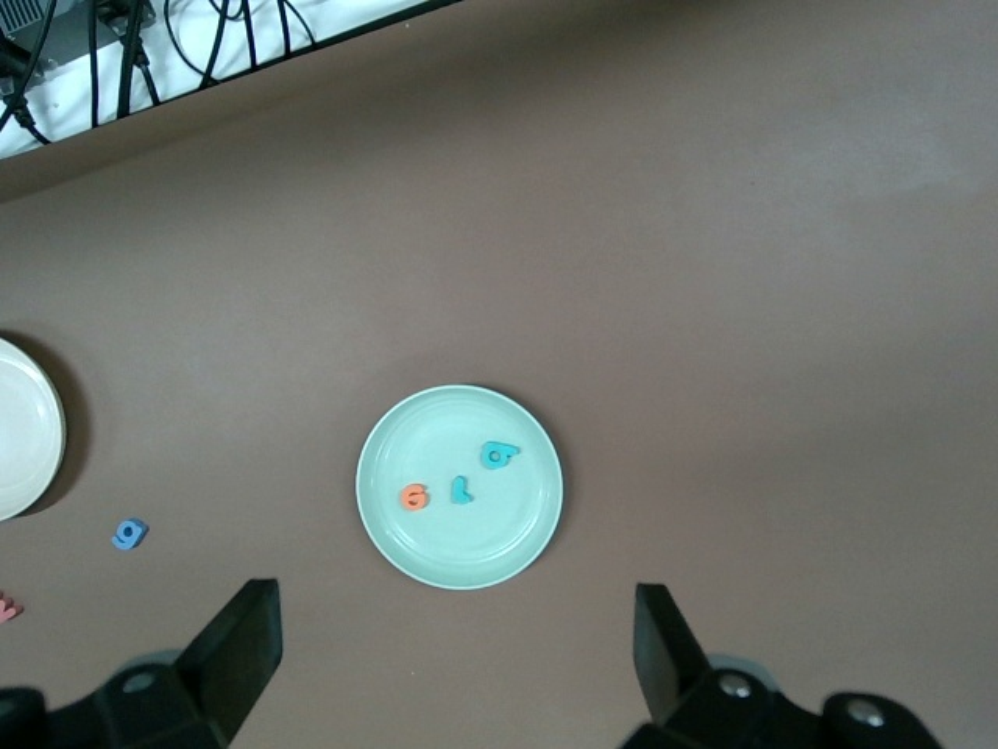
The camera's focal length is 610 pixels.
From the hand's current position, the blue plate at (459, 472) is to the left.
Counting only the direction the gripper points, the blue plate is ahead of the jaw tips by four hundred twenty-five millimetres.
